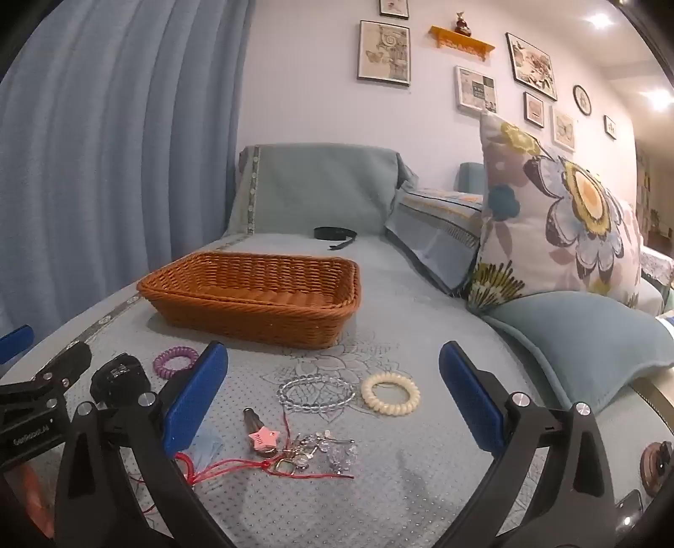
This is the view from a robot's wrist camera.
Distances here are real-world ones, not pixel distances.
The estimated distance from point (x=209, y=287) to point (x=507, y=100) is 190.3 cm.
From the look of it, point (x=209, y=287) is 41.3 cm from the camera.
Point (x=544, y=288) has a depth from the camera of 33.7 cm.
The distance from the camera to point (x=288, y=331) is 26.8 cm.
